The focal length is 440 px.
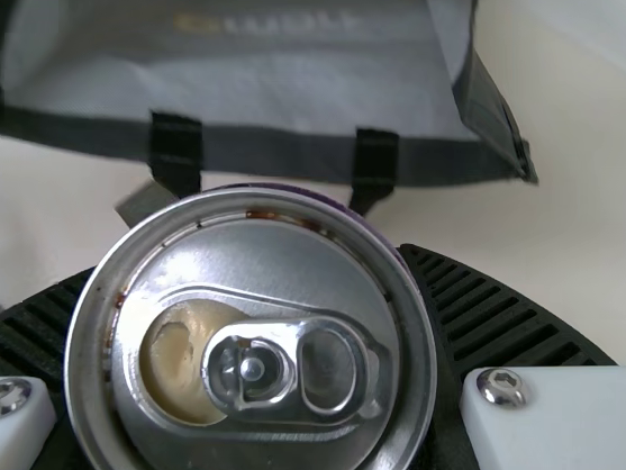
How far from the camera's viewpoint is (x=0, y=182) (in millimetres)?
416

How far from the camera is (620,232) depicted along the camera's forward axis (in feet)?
1.175

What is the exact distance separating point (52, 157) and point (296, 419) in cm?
44.1

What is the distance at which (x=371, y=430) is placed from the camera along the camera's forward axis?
71 mm

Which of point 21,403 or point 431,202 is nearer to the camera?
point 21,403

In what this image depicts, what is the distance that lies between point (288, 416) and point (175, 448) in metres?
0.019

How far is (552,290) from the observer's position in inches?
13.73

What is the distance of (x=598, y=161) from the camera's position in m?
0.378

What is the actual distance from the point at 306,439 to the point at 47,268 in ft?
1.288

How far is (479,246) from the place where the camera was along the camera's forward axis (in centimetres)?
36.4

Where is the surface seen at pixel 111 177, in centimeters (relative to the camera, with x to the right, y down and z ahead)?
(-18.8, -5.4, 40.9)

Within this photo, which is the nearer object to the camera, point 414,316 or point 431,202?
point 414,316

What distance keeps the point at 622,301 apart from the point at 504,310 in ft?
1.079

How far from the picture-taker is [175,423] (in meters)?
0.071

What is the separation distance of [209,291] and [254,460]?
0.028m

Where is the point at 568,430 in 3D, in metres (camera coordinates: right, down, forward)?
(0.034, 0.026, 0.059)

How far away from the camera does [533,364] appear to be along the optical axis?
7.4cm

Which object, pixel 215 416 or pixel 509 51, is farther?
pixel 509 51

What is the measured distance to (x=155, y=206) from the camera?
1.304 ft

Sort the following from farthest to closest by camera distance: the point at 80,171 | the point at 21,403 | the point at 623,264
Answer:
the point at 80,171 → the point at 623,264 → the point at 21,403

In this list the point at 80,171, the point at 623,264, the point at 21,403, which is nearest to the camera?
the point at 21,403

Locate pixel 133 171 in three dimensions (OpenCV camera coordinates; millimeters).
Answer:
(-168, -59, 410)

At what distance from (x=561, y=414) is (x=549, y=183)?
1.190ft
